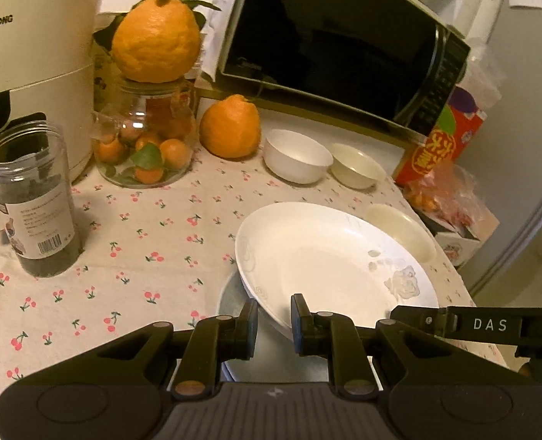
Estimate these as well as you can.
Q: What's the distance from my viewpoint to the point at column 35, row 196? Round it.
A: approximately 15 cm
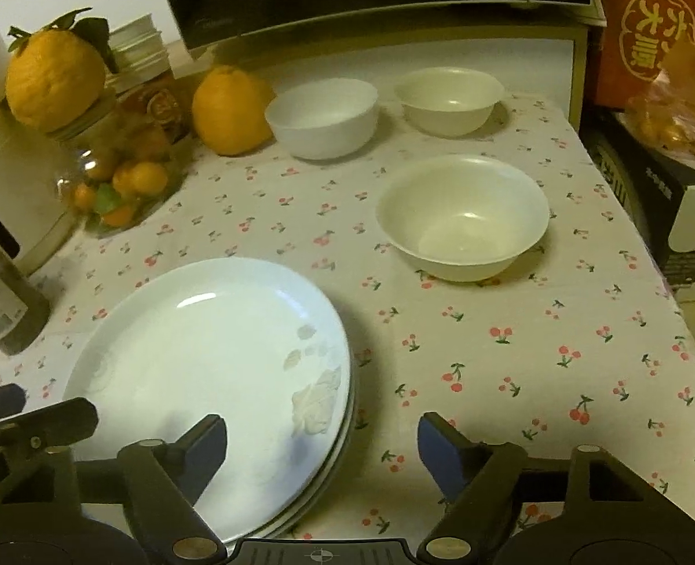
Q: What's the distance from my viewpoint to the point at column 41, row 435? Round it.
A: approximately 13 cm
